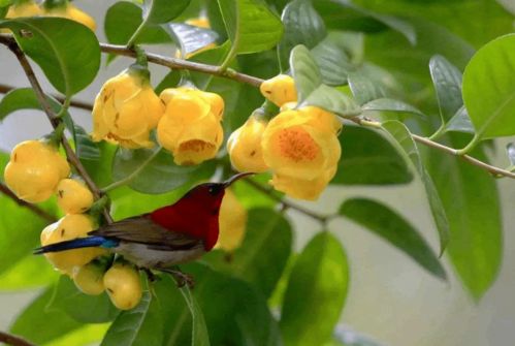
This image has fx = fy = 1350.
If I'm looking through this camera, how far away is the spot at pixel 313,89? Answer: The depth is 568 millimetres.
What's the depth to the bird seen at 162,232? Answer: It's about 680 millimetres away.
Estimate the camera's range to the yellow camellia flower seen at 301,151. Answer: Estimated at 608 millimetres.
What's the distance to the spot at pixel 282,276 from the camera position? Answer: The spot at pixel 282,276 sits about 887 millimetres away.
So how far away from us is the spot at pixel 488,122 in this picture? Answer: 668 millimetres or so.
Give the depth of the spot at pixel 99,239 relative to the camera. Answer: Maybe 630 millimetres.
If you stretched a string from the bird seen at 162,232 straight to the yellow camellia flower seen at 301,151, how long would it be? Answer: Straight line: 107 millimetres.
